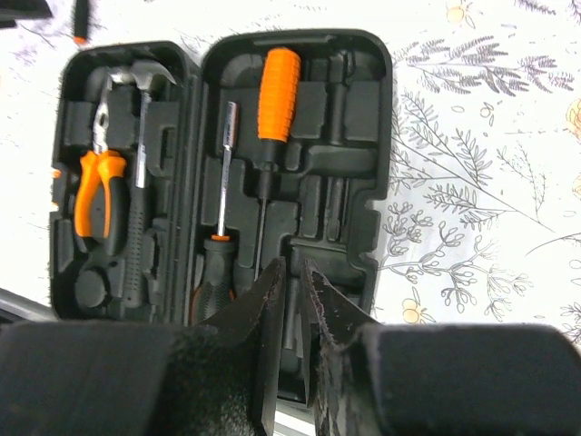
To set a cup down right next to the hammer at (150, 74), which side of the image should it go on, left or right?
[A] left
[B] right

A

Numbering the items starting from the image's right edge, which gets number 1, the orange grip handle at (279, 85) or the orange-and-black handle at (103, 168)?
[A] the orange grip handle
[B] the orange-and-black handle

A

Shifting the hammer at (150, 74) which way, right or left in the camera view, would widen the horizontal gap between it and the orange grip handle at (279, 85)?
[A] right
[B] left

B

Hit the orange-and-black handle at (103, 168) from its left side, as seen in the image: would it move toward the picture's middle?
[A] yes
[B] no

A

